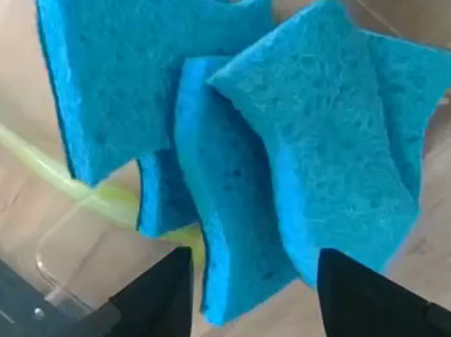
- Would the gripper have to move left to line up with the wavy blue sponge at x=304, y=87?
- No
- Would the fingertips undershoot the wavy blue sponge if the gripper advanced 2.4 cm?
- Yes
